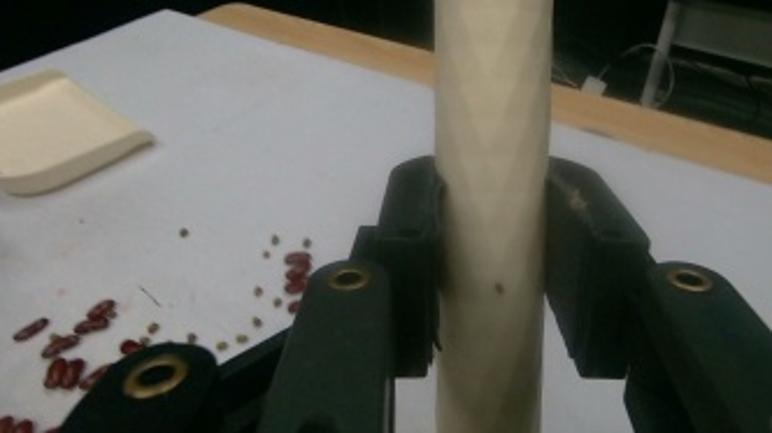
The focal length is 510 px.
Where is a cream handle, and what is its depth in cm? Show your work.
Location: (491, 140)
Opposite edges: (447, 186), (542, 186)
Span in the image = 542 - 447 = 95 px
Real span: about 1.8 cm
Depth = focal length * real span / span in the image = 510 * 1.8 / 95 = 9.7 cm
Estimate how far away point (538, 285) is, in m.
0.10
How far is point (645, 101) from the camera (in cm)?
164.2
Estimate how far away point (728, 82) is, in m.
1.71
